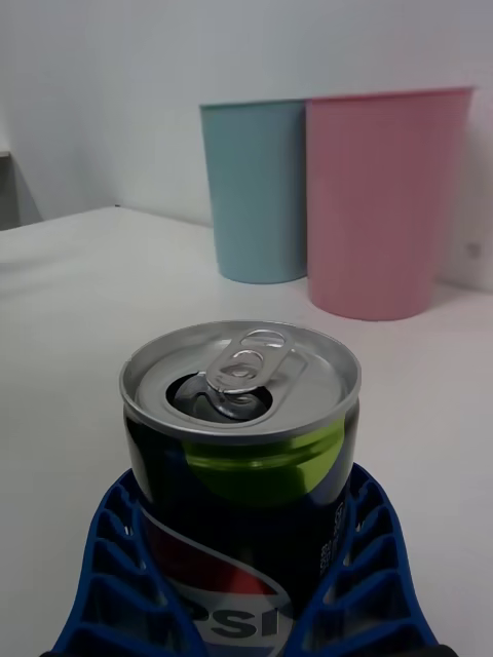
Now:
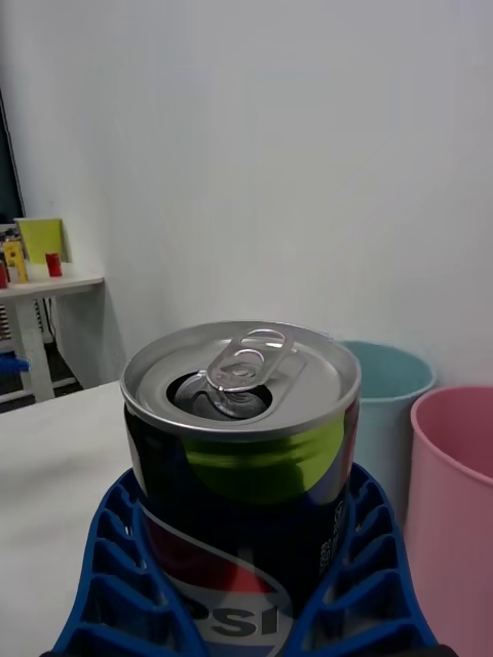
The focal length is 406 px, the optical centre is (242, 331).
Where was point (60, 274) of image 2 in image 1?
out of view
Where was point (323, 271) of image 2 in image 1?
[229, 50]
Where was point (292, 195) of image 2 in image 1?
out of view
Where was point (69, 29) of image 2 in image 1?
out of view
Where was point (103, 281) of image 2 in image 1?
[9, 157]
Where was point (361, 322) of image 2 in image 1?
[266, 93]
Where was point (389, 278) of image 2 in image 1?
[287, 34]
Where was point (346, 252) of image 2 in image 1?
[249, 19]
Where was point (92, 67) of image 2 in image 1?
out of view
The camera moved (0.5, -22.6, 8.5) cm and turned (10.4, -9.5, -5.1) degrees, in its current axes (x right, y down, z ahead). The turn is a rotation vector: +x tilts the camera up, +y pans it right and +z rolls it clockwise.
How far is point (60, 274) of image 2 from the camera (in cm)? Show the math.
Match in image 1: out of view, so can't triangulate
Estimated depth ~ 161.8 cm
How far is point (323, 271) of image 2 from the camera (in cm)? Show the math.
Match in image 1: (229, 50)
Lens distortion: too large to triangulate
Estimated depth ~ 59.5 cm
